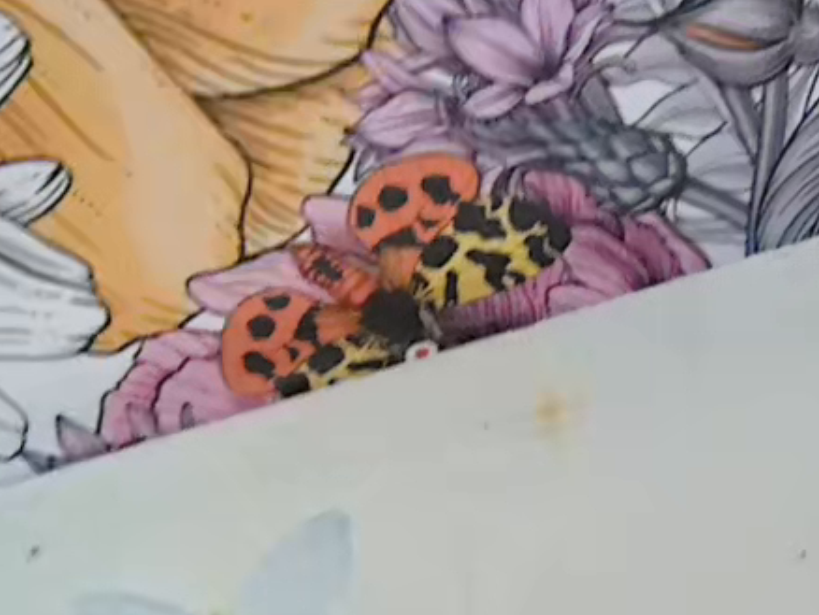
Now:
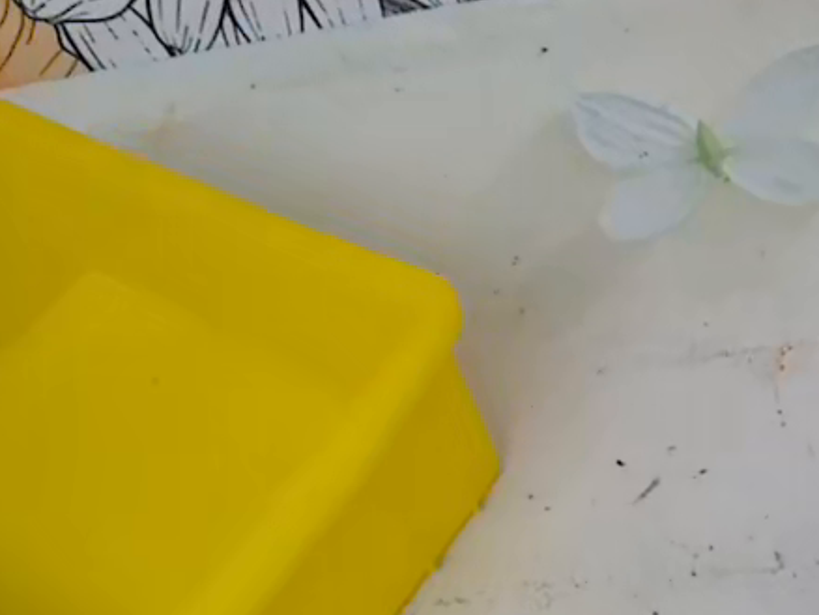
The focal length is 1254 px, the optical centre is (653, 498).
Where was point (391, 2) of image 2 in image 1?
out of view
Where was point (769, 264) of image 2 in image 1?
out of view
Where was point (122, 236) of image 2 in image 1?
out of view
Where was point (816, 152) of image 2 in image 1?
out of view
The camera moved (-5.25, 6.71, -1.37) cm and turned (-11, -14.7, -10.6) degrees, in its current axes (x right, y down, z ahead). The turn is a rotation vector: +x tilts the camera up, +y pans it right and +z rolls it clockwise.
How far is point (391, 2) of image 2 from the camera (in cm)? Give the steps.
Match in image 1: out of view, so can't triangulate
Depth ≈ 58.2 cm
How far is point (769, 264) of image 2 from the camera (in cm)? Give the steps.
Match in image 1: out of view, so can't triangulate
Depth ≈ 43.4 cm
